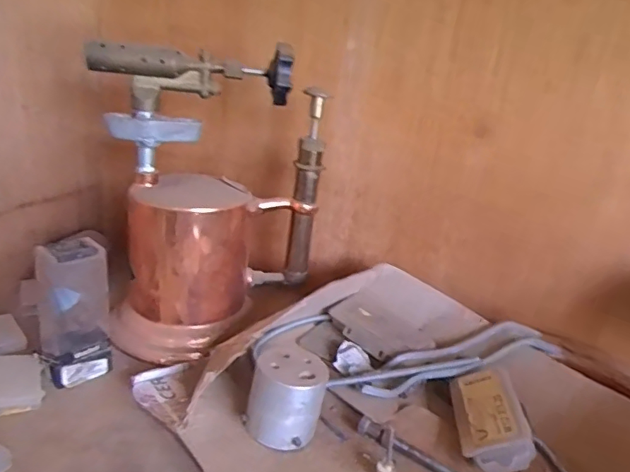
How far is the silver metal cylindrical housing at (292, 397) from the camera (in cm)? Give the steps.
Edge pixels: (286, 344), (286, 450)
Real span ≈ 7.2 cm
Span in pixels = 450 − 344 = 106 px
Focal length ≈ 520 px
Distance from the camera = focal length × real span ÷ span in pixels = 520 × 7.2 ÷ 106 = 35.3 cm
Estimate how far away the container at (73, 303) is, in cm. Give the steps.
Edge pixels: (68, 237), (78, 384)
Real span ≈ 11.0 cm
Span in pixels = √((78 − 68)² + (384 − 237)²) = 147 px
Distance from the camera = focal length × real span ÷ span in pixels = 520 × 11.0 ÷ 147 = 38.9 cm
